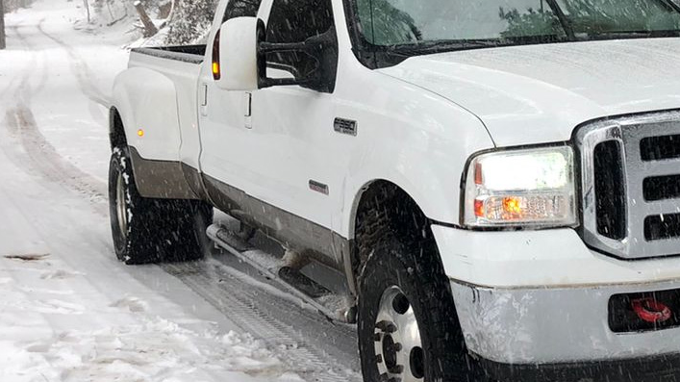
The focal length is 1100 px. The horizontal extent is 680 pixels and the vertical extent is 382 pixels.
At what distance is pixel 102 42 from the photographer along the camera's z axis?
5962 cm

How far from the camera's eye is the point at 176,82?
7252 mm

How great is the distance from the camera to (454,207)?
12.4ft

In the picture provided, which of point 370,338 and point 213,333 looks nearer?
point 370,338

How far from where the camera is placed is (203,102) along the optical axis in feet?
21.9

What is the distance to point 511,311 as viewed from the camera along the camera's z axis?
3.62 metres

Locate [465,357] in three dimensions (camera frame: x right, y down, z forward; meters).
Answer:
(0.46, 0.60, 3.96)

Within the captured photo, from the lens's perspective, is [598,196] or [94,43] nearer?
[598,196]

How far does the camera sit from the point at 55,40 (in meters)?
64.6

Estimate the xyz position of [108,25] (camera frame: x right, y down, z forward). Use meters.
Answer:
(-14.82, -10.62, 71.82)

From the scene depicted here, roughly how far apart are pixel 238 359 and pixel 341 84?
1.69 m

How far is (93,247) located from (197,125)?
2328 millimetres

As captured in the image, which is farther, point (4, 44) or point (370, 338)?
point (4, 44)

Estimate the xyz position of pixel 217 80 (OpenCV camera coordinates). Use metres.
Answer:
(-0.64, -0.58, 5.82)

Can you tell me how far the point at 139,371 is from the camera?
5.46 metres

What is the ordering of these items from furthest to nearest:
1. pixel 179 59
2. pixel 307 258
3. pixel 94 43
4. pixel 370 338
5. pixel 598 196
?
pixel 94 43 > pixel 179 59 > pixel 307 258 > pixel 370 338 > pixel 598 196

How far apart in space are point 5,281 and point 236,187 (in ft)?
7.28

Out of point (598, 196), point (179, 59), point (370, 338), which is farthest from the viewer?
point (179, 59)

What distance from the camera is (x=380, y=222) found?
4433mm

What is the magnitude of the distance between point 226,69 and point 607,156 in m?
1.96

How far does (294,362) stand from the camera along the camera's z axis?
5624mm

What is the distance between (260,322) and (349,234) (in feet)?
6.18

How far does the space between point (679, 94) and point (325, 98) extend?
172 cm
